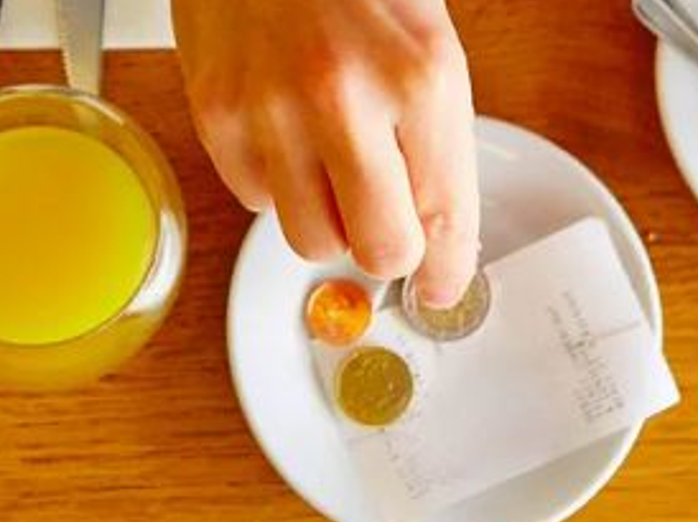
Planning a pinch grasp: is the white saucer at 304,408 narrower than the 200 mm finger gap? yes
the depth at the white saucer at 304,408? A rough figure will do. ~712 mm
